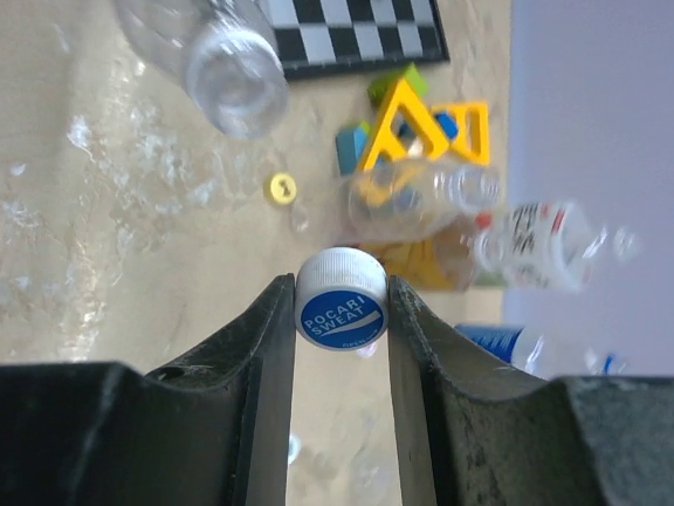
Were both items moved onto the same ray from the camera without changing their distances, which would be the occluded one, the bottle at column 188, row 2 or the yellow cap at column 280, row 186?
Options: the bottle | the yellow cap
the yellow cap
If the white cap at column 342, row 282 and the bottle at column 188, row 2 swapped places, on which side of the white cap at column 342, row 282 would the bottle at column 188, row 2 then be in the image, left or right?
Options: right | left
right
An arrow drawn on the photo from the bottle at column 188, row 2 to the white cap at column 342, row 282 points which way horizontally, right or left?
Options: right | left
right
